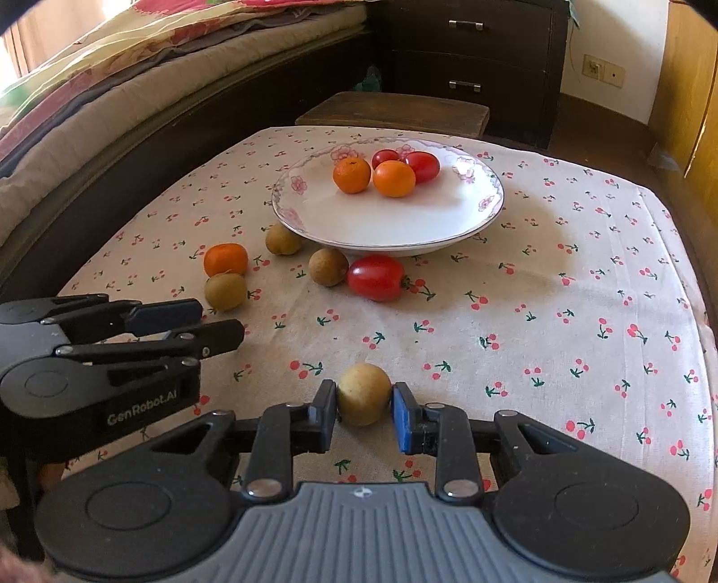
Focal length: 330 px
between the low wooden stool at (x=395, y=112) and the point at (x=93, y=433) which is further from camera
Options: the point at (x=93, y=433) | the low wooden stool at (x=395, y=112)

the low wooden stool at (x=395, y=112)

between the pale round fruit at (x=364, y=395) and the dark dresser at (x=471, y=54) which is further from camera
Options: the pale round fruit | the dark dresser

the dark dresser

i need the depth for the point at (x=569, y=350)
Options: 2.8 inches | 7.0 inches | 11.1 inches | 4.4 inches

7.0 inches

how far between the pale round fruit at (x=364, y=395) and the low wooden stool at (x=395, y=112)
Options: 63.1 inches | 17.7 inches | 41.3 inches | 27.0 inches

17.7 inches

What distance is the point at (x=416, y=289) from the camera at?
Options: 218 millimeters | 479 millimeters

218 millimeters

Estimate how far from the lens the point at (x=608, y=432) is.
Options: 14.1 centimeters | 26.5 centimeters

14.1 centimeters

